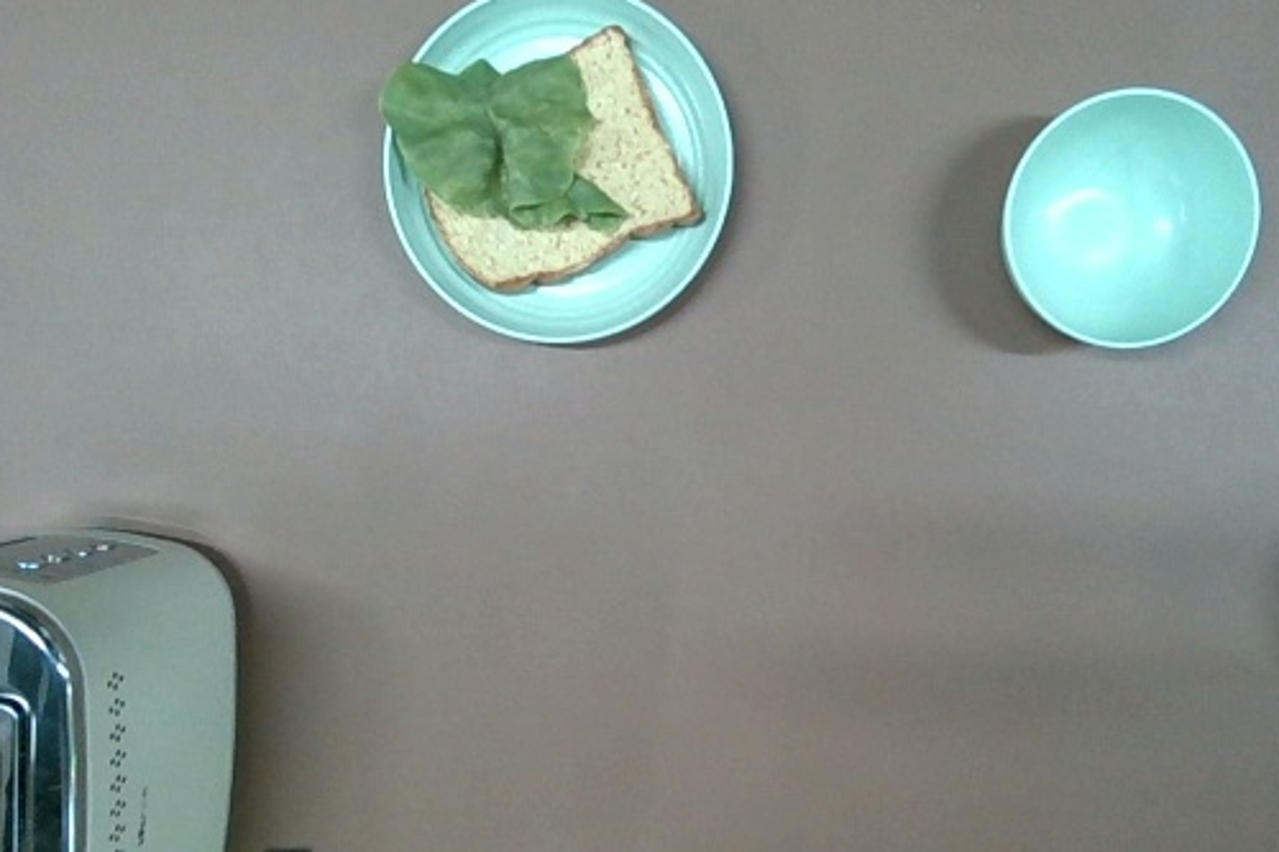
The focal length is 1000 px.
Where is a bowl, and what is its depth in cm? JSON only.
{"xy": [1131, 205], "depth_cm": 56.9}
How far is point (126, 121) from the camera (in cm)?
59.0
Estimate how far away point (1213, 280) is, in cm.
53.9
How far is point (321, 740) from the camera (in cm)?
63.9
